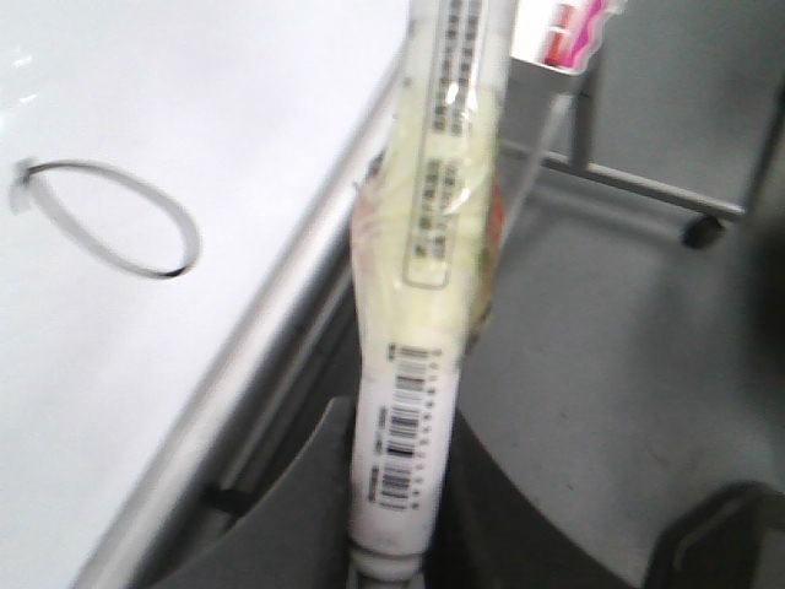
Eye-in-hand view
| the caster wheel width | 5.5 cm. |
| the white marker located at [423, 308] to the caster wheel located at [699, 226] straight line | 121.1 cm. |
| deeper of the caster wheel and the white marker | The caster wheel. |
